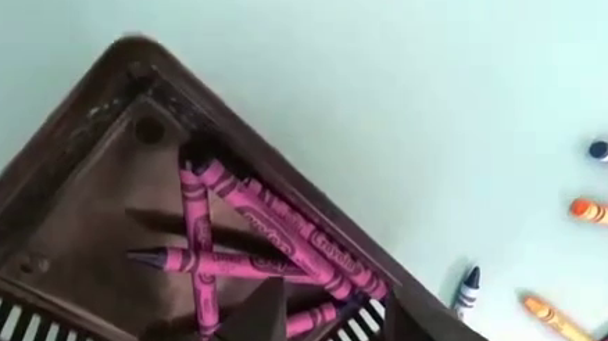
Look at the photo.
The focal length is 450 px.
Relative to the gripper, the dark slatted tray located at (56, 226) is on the left.
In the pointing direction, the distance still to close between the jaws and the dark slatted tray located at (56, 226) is 0.046 metres.
